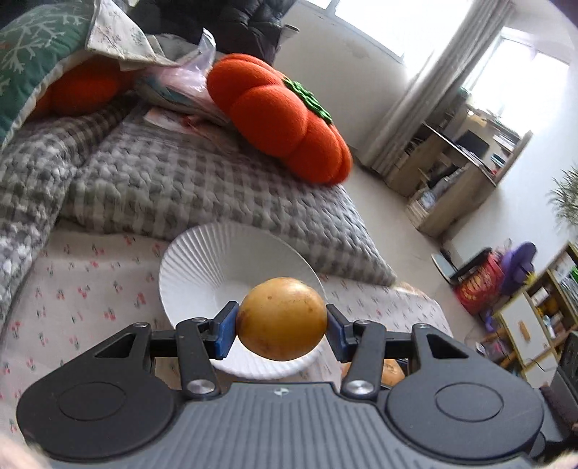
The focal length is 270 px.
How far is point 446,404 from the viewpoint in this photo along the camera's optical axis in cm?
4.7

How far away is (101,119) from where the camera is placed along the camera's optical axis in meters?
0.388

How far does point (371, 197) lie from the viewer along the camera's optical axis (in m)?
1.934

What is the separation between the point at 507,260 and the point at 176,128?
1.736 metres

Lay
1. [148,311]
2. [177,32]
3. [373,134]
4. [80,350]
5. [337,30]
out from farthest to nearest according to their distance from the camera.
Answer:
[373,134]
[337,30]
[177,32]
[148,311]
[80,350]

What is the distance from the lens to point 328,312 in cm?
13.6

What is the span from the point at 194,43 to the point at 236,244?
32.87 inches

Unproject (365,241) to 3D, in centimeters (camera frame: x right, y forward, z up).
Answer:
(15.8, 49.0, 1.0)

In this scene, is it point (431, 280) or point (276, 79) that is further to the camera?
point (431, 280)

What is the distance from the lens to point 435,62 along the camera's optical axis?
155.6 centimetres

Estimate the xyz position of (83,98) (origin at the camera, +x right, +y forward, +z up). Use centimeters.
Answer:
(-34.4, 32.2, 25.8)

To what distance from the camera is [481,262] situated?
4.396 feet

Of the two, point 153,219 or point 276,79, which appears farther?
point 276,79

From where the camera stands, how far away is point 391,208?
196.7 cm

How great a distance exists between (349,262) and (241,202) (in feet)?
0.699

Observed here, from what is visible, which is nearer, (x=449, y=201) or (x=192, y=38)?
(x=192, y=38)

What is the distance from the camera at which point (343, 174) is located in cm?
53.6

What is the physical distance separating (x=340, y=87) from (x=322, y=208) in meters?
1.977

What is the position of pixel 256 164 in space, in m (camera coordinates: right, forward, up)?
(-0.045, 0.472, 0.148)

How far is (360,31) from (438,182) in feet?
4.538

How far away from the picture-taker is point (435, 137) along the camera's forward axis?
6.433 feet

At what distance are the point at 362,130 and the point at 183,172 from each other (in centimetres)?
225.9

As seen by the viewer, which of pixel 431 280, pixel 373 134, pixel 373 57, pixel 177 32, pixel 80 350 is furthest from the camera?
pixel 373 134
